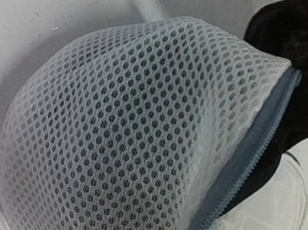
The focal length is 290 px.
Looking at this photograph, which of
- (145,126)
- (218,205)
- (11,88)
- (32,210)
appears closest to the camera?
(218,205)

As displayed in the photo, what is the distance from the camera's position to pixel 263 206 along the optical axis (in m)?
0.249

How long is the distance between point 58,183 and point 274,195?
0.212 meters

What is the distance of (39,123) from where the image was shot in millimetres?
132

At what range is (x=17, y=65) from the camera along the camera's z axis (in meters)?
0.162

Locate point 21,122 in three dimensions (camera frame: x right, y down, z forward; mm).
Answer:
(-68, 5, 137)

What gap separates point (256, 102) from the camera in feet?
0.279

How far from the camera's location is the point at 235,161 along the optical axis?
3.16 inches

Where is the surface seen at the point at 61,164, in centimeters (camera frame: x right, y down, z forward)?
(-4.2, 2.2, 12.5)

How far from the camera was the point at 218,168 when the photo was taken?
82mm

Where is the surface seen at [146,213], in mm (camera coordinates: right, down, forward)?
(-3, 38, 107)

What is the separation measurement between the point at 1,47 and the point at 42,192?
9.1 centimetres

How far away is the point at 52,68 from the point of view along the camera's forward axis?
0.472 ft

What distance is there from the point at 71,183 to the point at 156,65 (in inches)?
2.46

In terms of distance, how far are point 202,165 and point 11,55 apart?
136mm

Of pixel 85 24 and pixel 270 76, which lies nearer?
pixel 270 76

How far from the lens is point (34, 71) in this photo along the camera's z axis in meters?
0.167

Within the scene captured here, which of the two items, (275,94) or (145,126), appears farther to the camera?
(145,126)

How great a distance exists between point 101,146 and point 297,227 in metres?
0.277

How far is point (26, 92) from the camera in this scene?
0.460 feet

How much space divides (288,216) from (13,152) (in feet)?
0.871

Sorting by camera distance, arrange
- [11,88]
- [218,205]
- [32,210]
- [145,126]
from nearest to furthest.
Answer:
[218,205]
[145,126]
[32,210]
[11,88]

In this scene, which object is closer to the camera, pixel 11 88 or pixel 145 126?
pixel 145 126
